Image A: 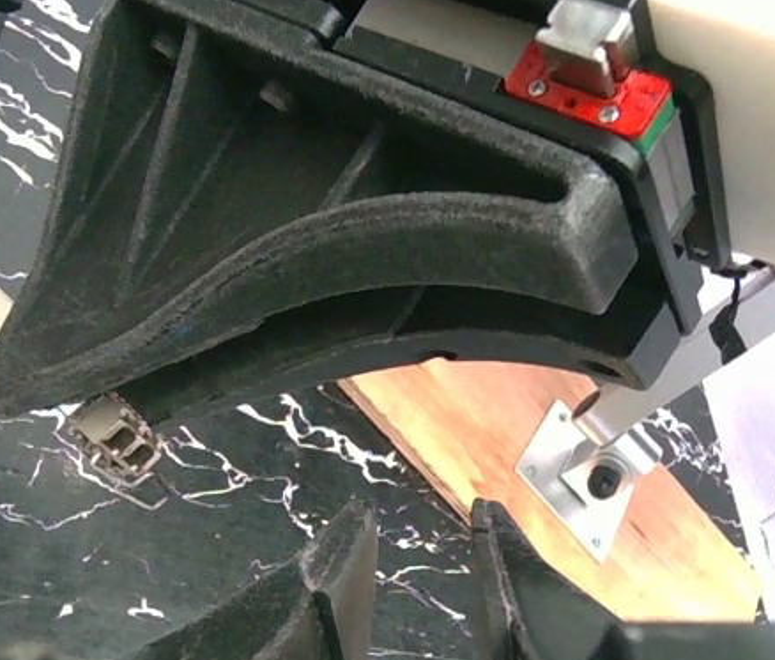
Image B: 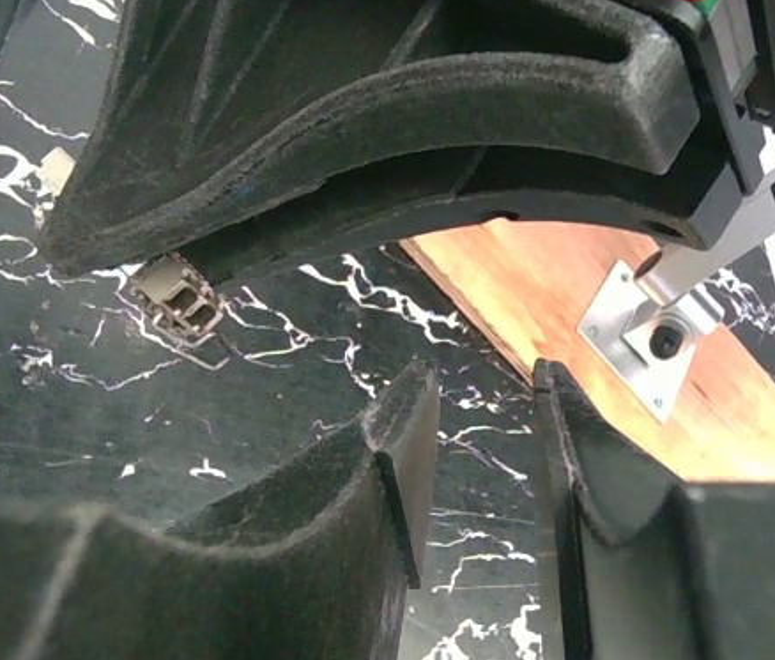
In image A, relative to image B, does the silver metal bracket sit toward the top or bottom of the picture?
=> bottom
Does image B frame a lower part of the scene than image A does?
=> yes
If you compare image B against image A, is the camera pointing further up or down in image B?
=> down
